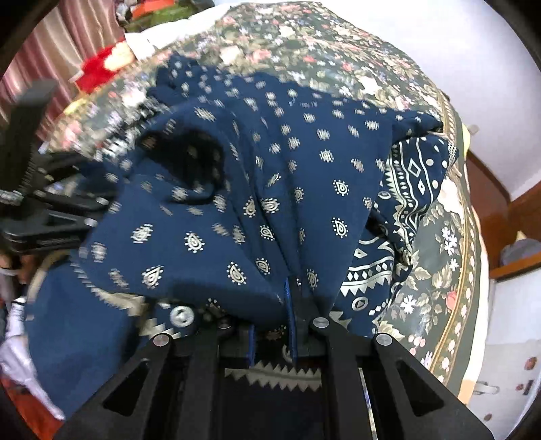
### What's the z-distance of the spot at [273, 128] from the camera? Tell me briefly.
That's 6.2 inches.

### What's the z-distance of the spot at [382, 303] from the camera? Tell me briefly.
That's 4.7 inches.

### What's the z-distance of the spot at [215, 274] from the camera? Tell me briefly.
That's 3.4 inches.

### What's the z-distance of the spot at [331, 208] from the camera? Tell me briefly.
That's 4.9 inches.

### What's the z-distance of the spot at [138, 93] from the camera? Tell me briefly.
That's 10.7 inches.

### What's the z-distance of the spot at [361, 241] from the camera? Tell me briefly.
That's 5.8 inches.

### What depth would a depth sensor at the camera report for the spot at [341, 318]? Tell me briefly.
Estimated at 4.6 inches.

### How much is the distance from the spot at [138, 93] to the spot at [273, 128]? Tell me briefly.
Somewhere around 13.0 inches.

